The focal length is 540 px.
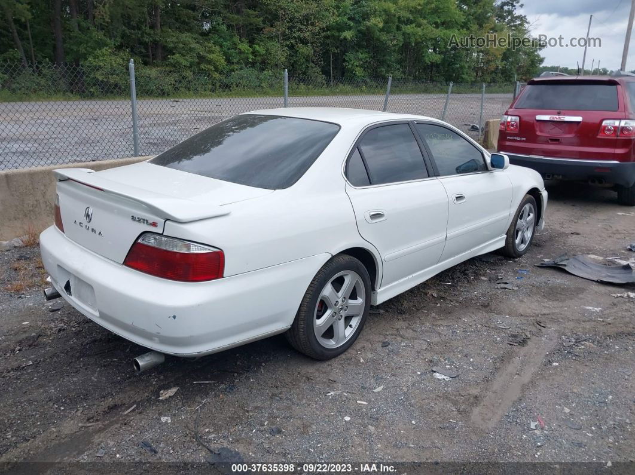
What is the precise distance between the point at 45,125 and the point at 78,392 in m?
9.45

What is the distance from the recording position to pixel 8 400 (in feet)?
10.0

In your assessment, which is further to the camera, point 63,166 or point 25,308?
point 63,166

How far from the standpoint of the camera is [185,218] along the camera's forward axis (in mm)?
2674

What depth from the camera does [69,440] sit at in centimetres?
274

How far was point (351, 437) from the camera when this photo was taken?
9.29 feet

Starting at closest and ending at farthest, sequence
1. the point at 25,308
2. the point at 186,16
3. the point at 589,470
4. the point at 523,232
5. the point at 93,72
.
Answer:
the point at 589,470, the point at 25,308, the point at 523,232, the point at 93,72, the point at 186,16

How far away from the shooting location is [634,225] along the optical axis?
7270 millimetres

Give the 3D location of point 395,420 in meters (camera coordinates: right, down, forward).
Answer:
(0.43, 1.02, 2.99)

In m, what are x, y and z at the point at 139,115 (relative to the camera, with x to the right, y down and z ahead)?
(-3.14, -2.16, 9.48)

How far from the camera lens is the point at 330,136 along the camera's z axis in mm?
3682

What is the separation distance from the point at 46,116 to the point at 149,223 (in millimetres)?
9935

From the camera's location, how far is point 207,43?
27.3 meters

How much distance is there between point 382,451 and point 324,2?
31923 millimetres

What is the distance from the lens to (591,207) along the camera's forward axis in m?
8.30

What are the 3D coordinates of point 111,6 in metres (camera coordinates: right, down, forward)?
(-9.54, -10.69, 24.97)

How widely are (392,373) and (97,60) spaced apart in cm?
2424

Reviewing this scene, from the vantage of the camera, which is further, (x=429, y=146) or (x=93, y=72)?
(x=93, y=72)

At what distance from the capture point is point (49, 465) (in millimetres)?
2566

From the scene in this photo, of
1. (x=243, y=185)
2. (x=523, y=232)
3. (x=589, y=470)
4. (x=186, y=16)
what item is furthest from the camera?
(x=186, y=16)

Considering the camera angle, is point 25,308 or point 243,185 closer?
point 243,185

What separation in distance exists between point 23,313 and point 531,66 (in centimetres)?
5136

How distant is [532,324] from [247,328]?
8.09ft
